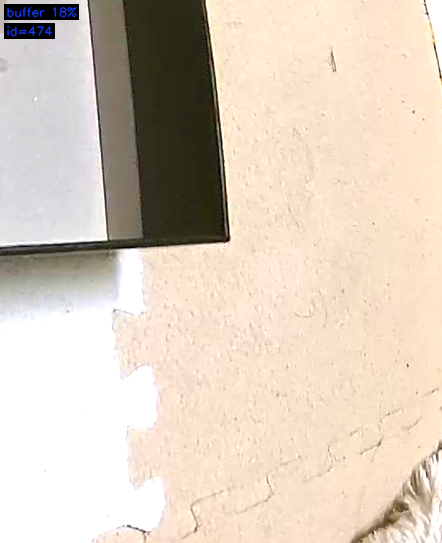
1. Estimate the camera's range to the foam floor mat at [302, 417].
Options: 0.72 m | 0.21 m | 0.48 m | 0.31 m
0.31 m
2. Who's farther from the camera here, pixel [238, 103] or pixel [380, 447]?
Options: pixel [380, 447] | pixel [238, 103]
pixel [380, 447]
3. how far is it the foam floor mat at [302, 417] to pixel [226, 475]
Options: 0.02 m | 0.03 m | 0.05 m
0.05 m
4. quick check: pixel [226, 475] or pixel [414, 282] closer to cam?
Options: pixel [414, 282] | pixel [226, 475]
pixel [226, 475]
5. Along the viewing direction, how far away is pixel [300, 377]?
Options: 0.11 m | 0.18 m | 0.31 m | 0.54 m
0.31 m
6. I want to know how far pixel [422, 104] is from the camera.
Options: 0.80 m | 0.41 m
0.41 m
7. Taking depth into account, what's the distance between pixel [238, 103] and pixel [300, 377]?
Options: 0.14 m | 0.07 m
0.14 m
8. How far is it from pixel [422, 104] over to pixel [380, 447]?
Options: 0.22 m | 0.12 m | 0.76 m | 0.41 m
0.22 m
